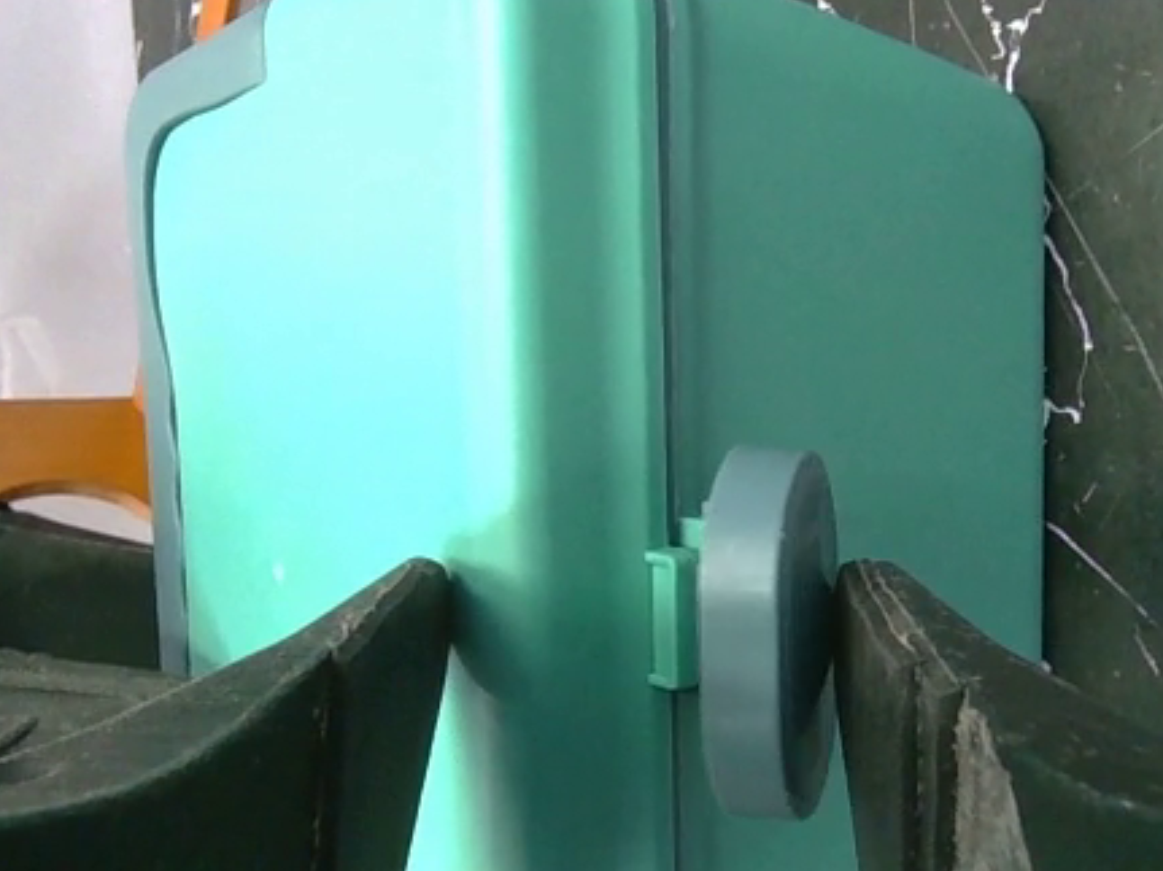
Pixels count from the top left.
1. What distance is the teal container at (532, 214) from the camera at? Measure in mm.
About 142 millimeters
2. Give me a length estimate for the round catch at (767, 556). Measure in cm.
About 4.6 centimeters
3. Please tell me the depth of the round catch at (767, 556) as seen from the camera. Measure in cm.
About 12.8 centimeters
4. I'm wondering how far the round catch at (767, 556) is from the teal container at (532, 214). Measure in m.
About 0.056 meters
